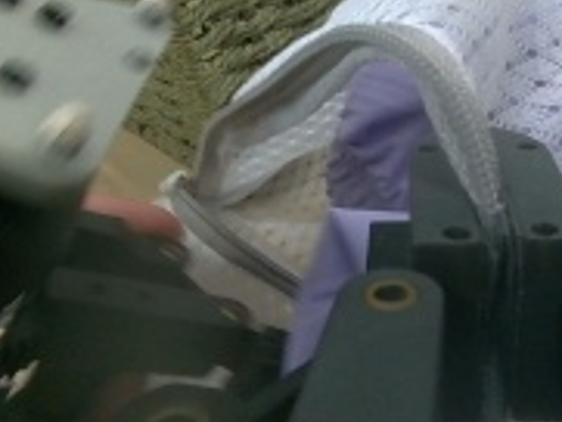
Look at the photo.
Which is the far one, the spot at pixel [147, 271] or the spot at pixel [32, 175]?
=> the spot at pixel [147, 271]
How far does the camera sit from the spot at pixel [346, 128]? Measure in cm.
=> 13.5 centimeters
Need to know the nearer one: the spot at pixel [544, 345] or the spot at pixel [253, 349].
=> the spot at pixel [544, 345]
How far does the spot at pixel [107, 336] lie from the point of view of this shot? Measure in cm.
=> 15.5 centimeters
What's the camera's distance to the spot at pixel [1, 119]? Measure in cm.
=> 9.2 centimeters
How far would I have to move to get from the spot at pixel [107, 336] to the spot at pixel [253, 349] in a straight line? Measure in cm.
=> 3.0 centimeters
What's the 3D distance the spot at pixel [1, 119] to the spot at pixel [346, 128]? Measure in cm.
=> 6.4 centimeters
